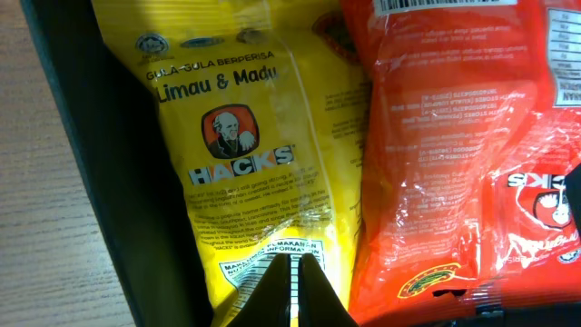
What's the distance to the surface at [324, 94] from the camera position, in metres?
The surface at [324, 94] sits about 0.100 metres away.

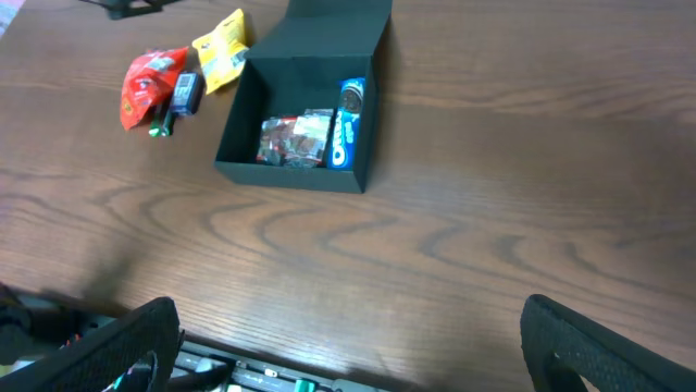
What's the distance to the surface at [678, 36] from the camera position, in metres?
The surface at [678, 36] sits about 0.492 metres away.

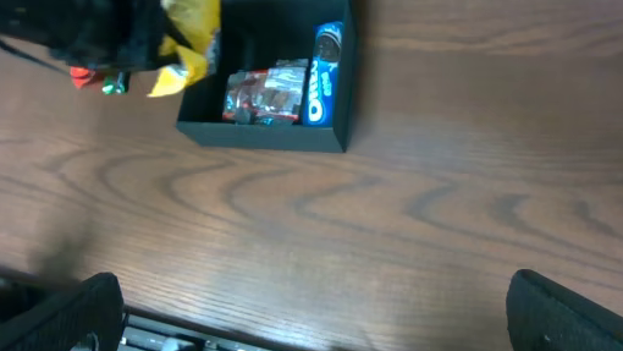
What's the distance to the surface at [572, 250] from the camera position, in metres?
The surface at [572, 250] sits about 0.410 metres away.

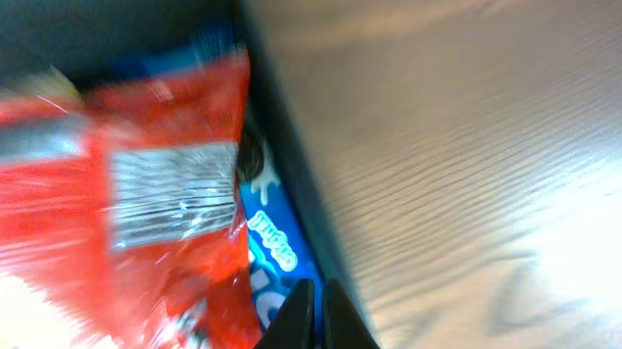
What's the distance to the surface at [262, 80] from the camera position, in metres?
The surface at [262, 80] sits about 0.198 metres away.

